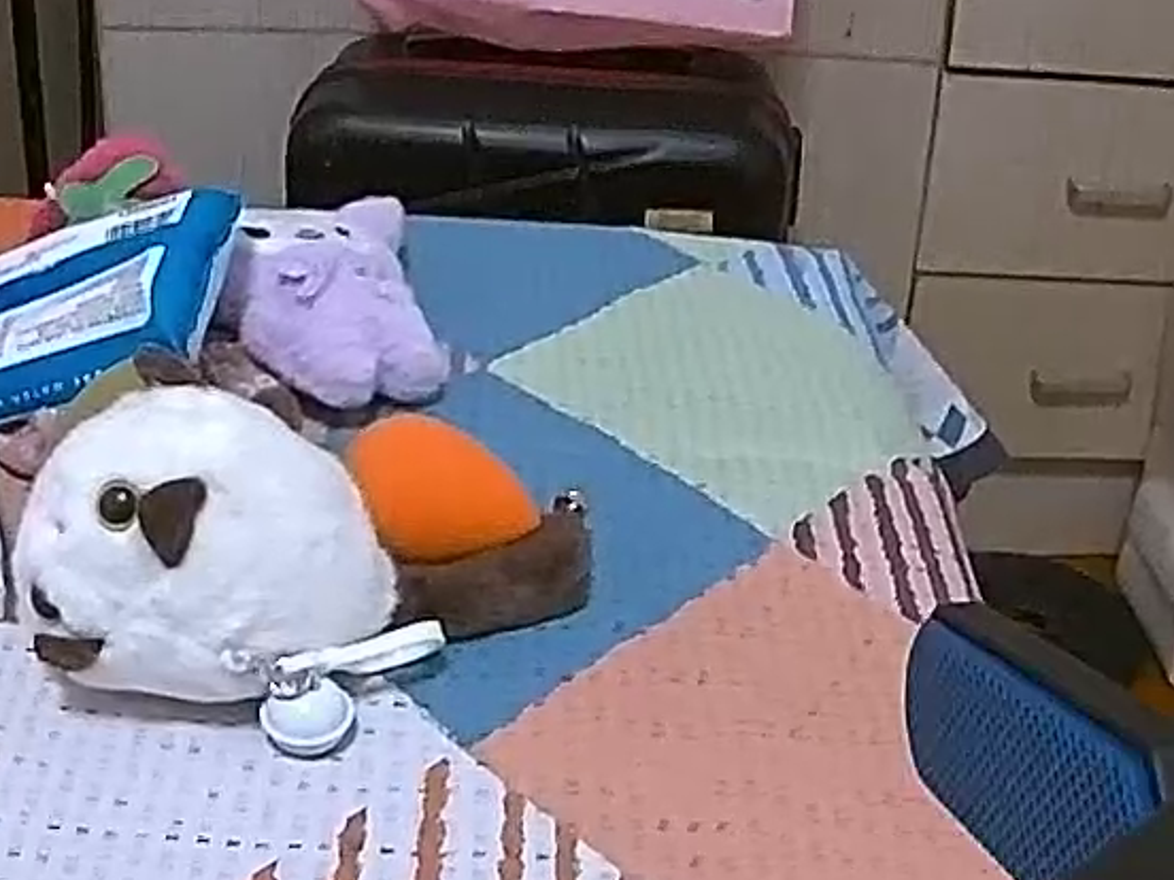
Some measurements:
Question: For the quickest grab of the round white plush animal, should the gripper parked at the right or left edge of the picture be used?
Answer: left

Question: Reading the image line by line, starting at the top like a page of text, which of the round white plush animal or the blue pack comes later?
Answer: the round white plush animal

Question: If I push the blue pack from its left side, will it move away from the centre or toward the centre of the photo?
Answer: toward the centre

